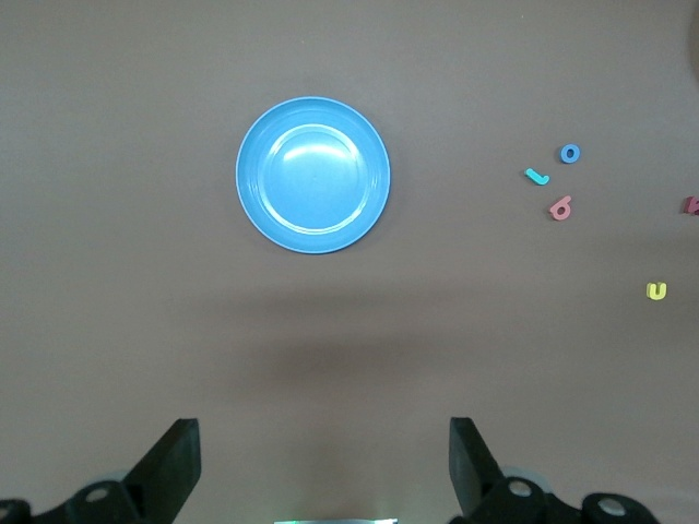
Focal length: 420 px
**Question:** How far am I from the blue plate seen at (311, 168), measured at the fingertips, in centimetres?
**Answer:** 44.3 cm

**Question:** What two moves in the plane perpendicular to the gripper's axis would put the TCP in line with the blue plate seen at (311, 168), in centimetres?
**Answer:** 4.5 cm left and 15.7 cm up

